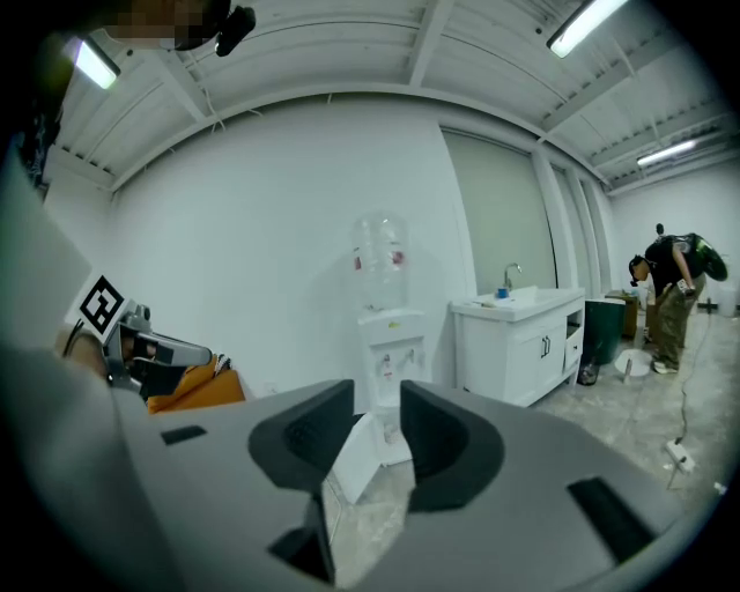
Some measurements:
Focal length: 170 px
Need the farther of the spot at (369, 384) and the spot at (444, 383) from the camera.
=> spot at (444, 383)
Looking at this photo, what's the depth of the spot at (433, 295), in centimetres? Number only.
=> 116.6
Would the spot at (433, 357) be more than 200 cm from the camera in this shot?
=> No
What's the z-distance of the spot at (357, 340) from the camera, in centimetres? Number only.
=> 110.5
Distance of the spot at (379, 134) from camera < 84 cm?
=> No
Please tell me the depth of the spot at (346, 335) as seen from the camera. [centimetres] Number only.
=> 109.6
